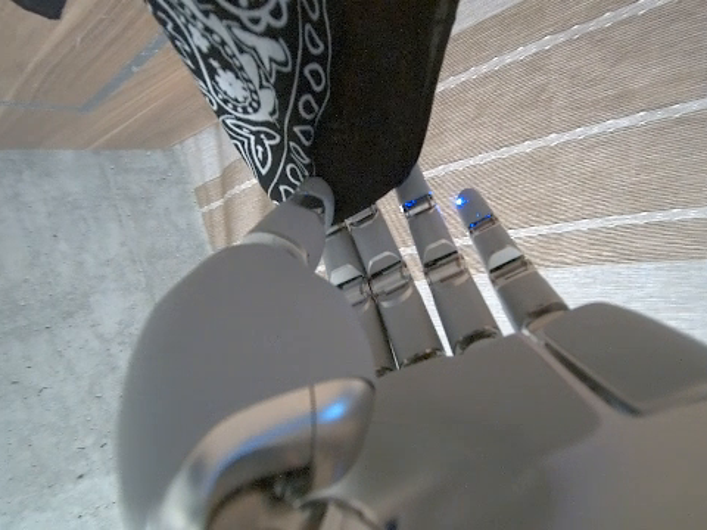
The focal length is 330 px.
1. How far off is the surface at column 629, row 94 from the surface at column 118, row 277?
968 mm
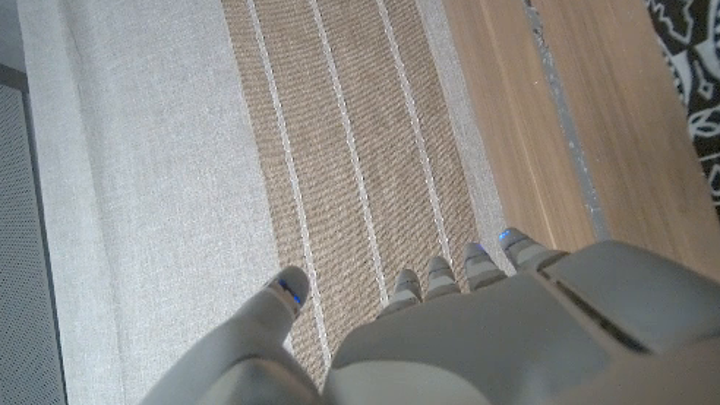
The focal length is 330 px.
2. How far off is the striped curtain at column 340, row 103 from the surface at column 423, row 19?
186 mm
